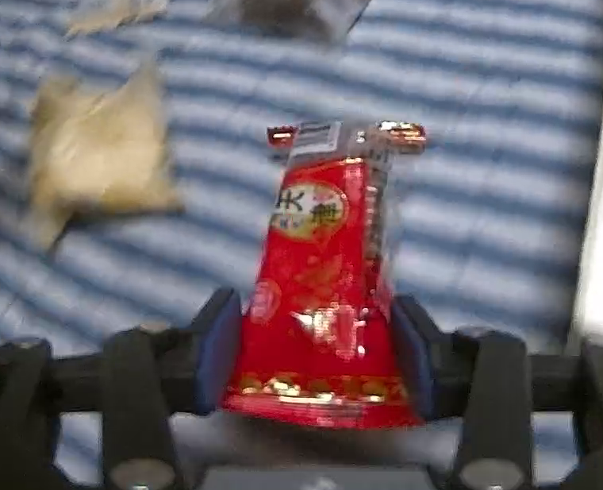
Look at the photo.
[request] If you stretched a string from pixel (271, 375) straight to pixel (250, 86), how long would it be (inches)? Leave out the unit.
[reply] 6.8
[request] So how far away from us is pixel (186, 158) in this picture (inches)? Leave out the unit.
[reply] 10.3
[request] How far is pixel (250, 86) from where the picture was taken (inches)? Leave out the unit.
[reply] 10.6
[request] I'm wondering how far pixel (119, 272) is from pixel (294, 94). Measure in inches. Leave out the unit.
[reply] 4.4
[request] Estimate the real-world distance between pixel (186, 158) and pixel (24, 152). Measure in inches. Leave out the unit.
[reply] 4.0
